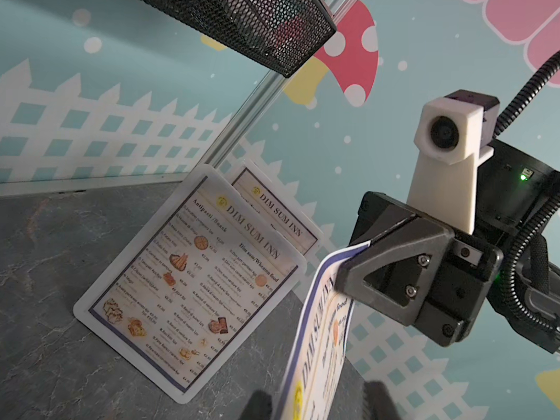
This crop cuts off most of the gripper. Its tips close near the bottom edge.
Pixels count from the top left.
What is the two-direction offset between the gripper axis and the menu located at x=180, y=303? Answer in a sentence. To center the menu located at x=180, y=303 on the tool axis, the gripper moves 15.2 cm to the left and 18.5 cm down.
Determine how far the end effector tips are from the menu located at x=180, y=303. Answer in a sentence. Right now, the menu located at x=180, y=303 is 34.9 cm from the gripper tips.
